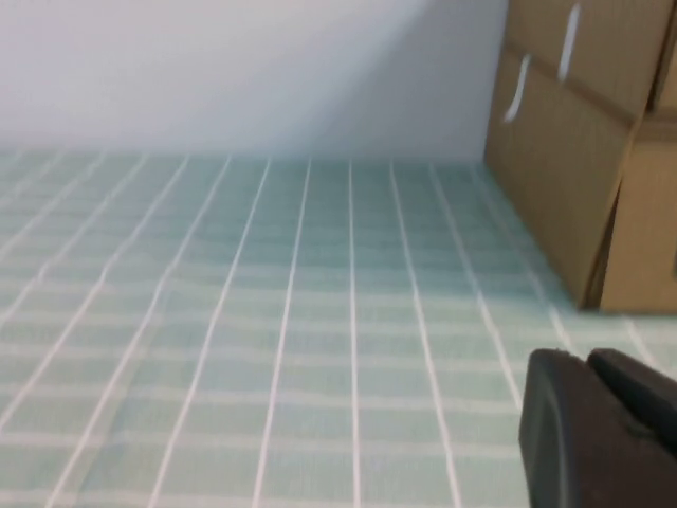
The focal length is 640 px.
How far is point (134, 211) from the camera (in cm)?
58.1
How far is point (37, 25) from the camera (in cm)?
67.5
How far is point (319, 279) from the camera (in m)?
0.481
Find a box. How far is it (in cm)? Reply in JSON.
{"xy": [586, 171], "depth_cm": 46.4}
